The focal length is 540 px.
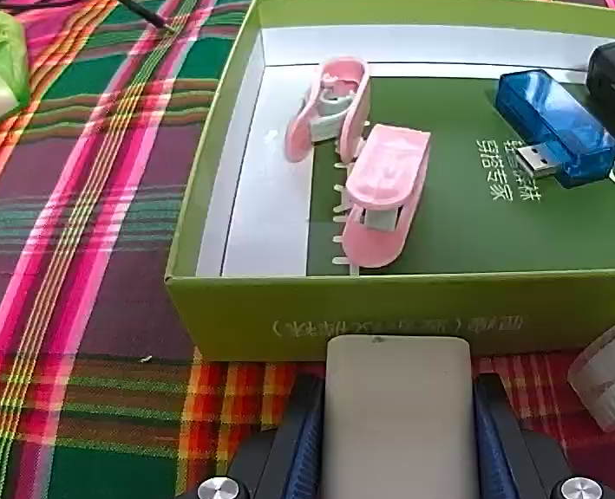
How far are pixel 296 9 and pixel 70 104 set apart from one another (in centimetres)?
11.3

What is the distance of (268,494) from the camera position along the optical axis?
78mm

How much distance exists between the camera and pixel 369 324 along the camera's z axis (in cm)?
11.8

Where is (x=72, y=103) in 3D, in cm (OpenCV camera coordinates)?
(-11.3, -6.7, 22.9)

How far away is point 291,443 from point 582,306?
0.07 metres

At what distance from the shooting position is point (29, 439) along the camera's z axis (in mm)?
127

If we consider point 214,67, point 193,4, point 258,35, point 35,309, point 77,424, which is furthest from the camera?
point 193,4

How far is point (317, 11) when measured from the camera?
206 millimetres

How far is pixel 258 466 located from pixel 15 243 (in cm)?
13.7

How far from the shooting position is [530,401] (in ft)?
0.40

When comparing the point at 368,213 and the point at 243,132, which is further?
the point at 243,132

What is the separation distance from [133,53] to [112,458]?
20.7 cm

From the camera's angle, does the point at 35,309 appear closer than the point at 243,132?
Yes

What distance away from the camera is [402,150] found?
0.487 feet

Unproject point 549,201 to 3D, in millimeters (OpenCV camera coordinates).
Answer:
(79, -16, 162)

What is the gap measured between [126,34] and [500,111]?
0.679ft

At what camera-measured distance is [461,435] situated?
10.1 centimetres

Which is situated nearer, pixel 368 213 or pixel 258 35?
pixel 368 213

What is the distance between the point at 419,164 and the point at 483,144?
0.172 feet

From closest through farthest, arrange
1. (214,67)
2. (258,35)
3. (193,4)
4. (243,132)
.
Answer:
1. (243,132)
2. (258,35)
3. (214,67)
4. (193,4)

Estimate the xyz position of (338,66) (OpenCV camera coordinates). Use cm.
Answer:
(1.0, -6.9, 19.3)

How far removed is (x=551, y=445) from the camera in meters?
0.09

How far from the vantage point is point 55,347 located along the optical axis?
0.476 feet
